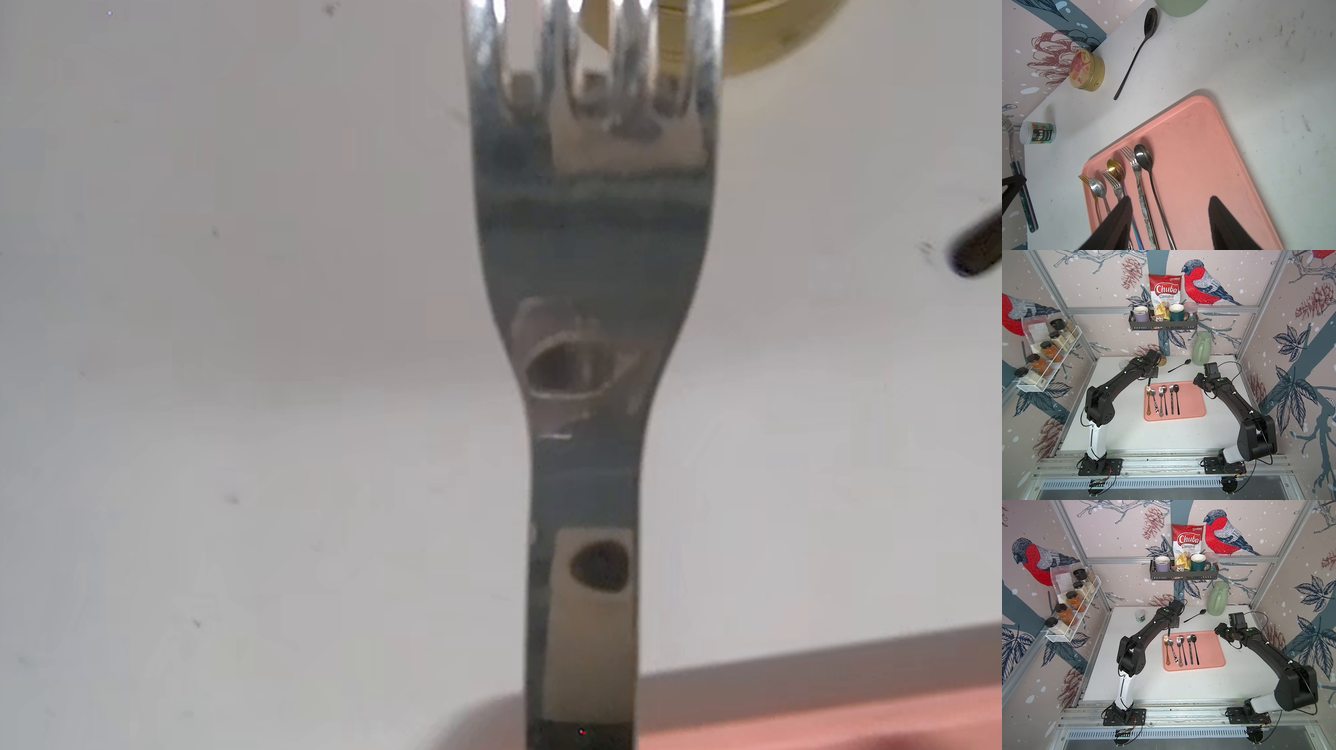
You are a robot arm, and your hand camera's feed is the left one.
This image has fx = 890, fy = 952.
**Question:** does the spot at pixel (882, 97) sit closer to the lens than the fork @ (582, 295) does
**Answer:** No

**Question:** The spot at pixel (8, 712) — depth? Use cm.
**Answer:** 25.6 centimetres

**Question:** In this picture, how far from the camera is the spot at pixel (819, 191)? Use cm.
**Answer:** 25.6 centimetres

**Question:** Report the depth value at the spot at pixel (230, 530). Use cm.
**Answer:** 25.9 centimetres

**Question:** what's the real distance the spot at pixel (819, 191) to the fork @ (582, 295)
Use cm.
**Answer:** 17.3 centimetres

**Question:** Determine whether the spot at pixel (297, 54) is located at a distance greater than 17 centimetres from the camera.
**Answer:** Yes

